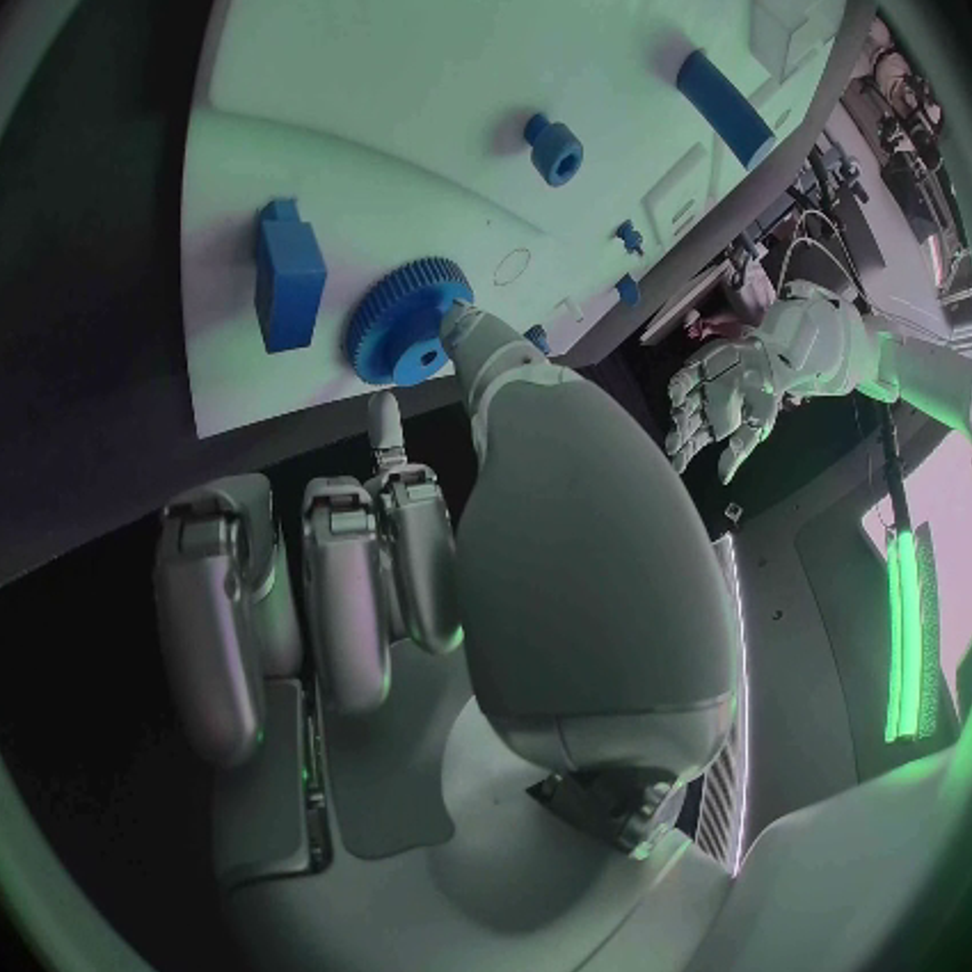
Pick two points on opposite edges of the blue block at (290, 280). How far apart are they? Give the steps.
True size: about 3.2 cm
Edges: (290, 197), (290, 348)
Size in the image = 348 - 197 = 151 px
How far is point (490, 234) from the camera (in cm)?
12.1
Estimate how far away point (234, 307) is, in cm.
7.4
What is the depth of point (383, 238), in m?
0.09
